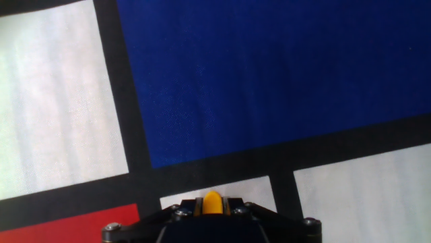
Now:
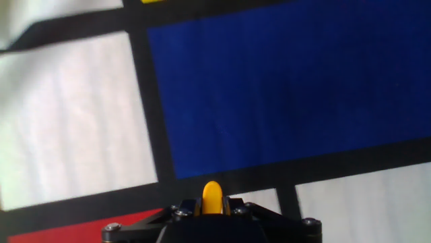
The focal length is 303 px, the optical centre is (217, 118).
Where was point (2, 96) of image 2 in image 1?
out of view
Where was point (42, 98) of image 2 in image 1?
out of view
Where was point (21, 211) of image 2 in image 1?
out of view
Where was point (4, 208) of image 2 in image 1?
out of view
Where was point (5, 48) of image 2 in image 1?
out of view
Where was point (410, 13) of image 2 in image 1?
out of view
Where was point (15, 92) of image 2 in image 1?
out of view
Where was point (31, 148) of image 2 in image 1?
out of view
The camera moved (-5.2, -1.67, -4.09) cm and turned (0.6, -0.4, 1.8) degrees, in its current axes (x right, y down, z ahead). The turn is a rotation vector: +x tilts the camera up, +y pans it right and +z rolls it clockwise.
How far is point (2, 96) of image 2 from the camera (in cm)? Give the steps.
Match in image 1: out of view, so can't triangulate
Depth ≈ 32.1 cm
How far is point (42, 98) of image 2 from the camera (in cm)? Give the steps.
Match in image 1: out of view, so can't triangulate
Depth ≈ 32.0 cm
